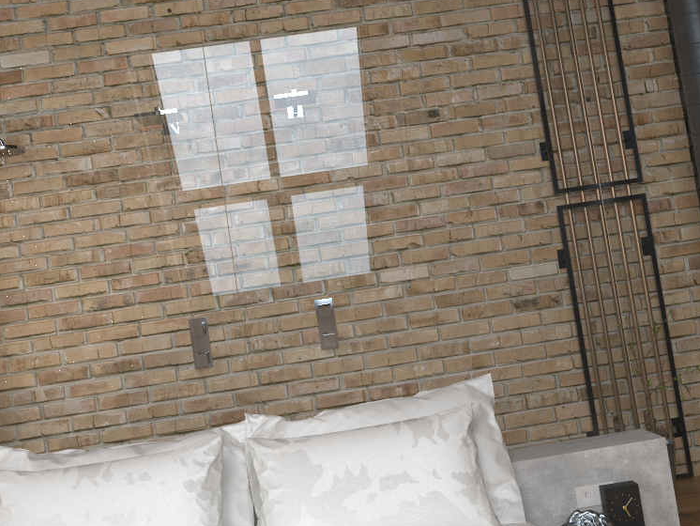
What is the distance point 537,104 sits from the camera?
10.4ft

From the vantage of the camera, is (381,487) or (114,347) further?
(114,347)

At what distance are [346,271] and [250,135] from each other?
62 cm

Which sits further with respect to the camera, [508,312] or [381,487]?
[508,312]

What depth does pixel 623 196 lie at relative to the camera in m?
4.15

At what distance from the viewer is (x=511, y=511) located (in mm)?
2627

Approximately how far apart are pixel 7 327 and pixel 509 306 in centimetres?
184

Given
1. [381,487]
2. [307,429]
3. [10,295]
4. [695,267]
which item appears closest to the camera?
[381,487]

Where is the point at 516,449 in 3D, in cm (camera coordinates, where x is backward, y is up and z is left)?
(-308, -69, -61)

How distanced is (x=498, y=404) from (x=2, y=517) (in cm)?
171

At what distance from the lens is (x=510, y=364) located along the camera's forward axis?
3104 millimetres

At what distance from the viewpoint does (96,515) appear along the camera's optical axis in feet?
7.93

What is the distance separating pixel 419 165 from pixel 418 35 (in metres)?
0.50

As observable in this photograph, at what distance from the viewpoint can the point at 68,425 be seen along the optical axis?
301 centimetres

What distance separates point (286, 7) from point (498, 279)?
1.30 meters

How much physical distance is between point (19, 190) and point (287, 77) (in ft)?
3.51

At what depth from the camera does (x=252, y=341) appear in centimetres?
306

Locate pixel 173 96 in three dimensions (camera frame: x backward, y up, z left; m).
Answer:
(-3.09, 0.62, 0.66)

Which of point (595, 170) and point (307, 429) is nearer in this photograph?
point (307, 429)

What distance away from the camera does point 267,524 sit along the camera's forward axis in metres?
2.45

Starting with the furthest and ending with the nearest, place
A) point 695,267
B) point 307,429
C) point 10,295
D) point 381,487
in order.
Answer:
point 695,267, point 10,295, point 307,429, point 381,487

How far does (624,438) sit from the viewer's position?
300 cm

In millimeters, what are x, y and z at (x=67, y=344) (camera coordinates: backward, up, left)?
(-3021, -295, 1028)
